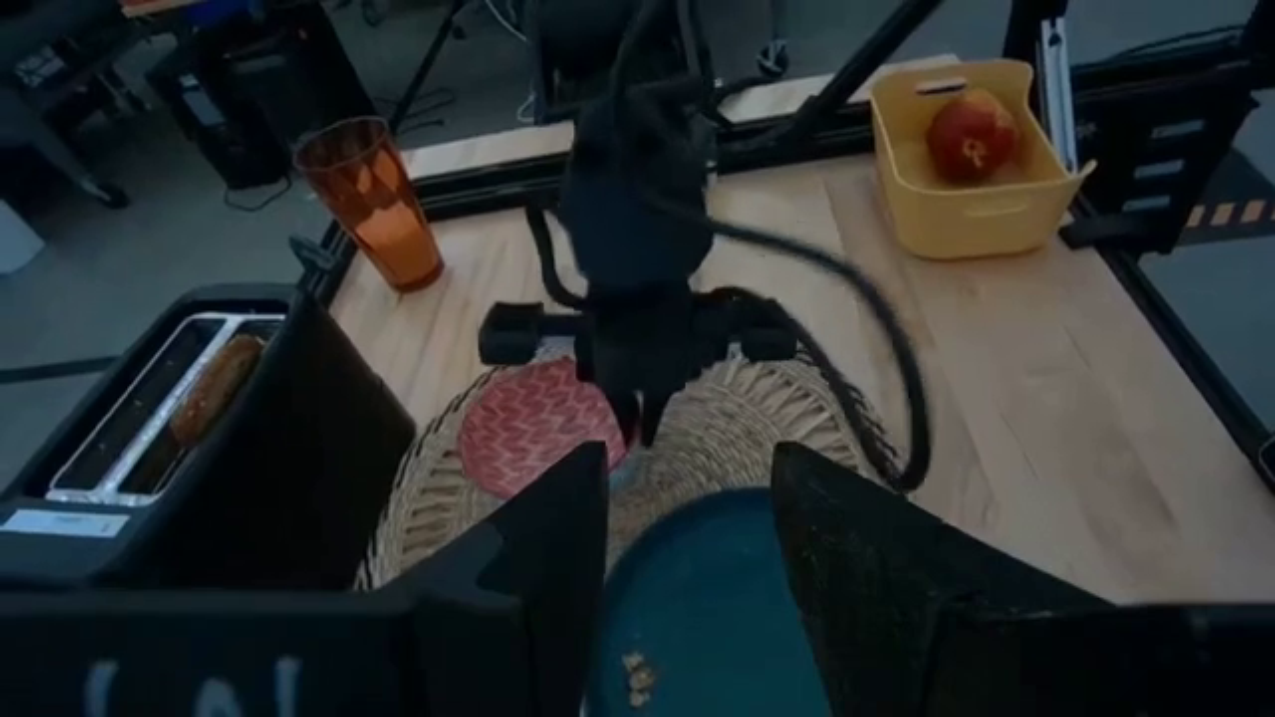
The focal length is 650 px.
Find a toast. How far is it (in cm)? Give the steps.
Position in the image: (210, 389)
Edges: (177, 441), (252, 335)
Size in the image = sqrt((252 - 177)**2 + (441 - 335)**2) = 130 px
True size ~ 7.7 cm
Distance = focal length * true size / size in the image = 650 * 7.7 / 130 = 38.5 cm
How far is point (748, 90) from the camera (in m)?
0.820
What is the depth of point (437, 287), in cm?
67.6
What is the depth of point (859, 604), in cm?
7.5
